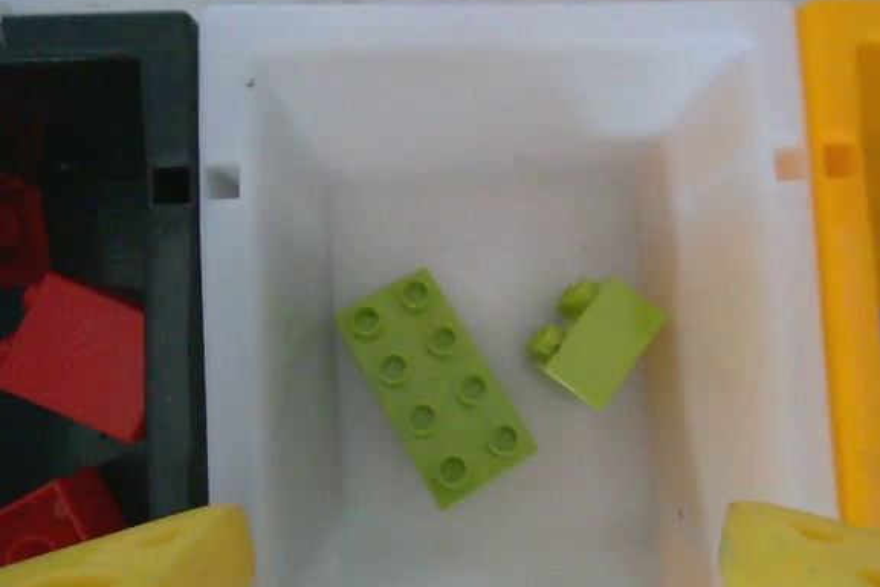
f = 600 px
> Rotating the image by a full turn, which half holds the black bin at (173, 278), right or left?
left
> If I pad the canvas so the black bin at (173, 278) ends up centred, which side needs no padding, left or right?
right
